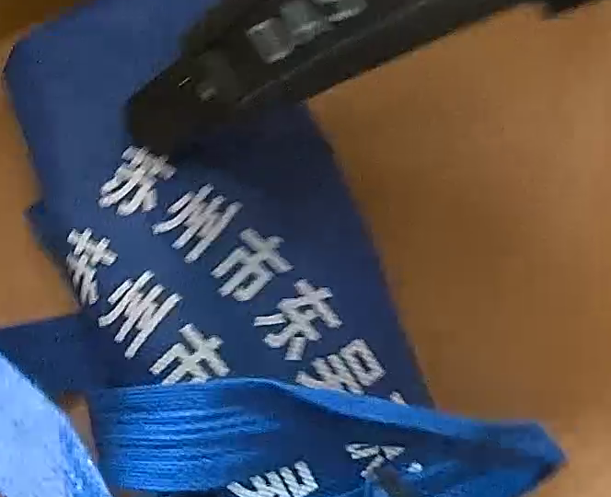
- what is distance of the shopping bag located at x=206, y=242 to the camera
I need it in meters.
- About 0.159 meters.
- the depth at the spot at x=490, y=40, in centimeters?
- About 20.9 centimeters.
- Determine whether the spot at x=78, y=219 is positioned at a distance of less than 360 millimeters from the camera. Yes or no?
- Yes.
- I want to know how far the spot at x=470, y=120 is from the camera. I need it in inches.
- About 7.9 inches.
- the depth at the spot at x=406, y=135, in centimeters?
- About 19.7 centimeters.
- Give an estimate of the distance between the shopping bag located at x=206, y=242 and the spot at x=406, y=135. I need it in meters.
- About 0.072 meters.
